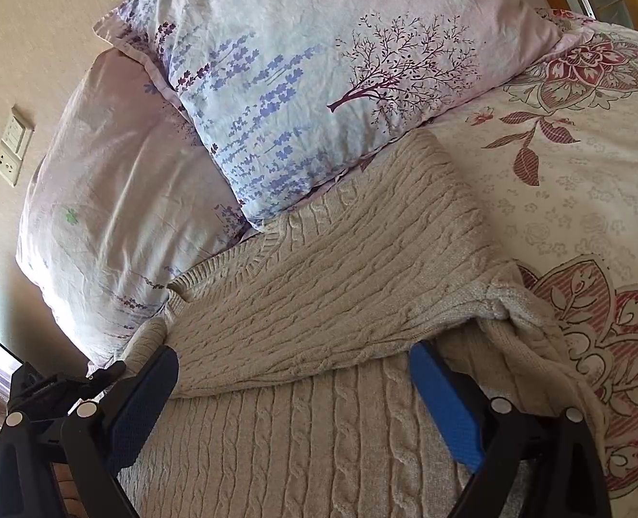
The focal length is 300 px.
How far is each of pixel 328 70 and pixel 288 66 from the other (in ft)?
0.120

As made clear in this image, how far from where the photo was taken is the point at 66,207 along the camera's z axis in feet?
0.942

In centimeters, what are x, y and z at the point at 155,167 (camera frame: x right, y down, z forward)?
(-19.0, -11.0, 30.0)

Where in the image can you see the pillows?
[295, 71]

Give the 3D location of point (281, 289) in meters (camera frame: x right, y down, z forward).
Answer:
(-0.028, 0.022, 0.218)

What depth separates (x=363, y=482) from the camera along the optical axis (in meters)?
0.091

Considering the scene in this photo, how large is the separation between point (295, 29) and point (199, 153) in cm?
18.2

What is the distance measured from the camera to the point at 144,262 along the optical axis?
33.6 cm

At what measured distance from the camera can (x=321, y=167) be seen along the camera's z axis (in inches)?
10.39

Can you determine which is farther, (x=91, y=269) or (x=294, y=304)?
(x=91, y=269)

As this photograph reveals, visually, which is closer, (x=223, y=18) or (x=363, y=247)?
(x=363, y=247)

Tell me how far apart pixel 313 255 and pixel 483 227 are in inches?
4.99

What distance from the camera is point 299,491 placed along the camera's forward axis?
0.337ft

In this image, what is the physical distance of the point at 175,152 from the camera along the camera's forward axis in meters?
0.302

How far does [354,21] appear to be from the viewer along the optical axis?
18.4cm

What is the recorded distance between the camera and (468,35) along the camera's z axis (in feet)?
0.542

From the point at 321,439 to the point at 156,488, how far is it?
16.1 cm

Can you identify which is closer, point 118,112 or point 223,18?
point 223,18
